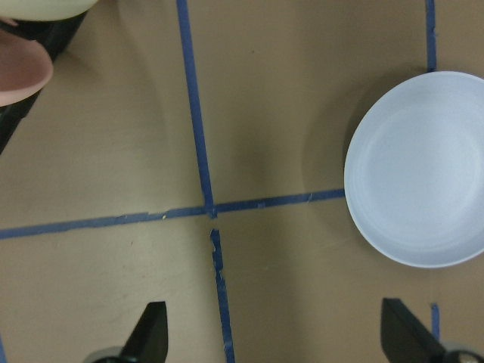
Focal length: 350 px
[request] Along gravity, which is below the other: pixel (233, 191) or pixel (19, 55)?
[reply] It's pixel (233, 191).
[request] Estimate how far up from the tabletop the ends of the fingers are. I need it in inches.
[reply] I'd estimate 8.2 inches.
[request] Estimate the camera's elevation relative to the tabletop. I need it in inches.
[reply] It's 14.0 inches up.
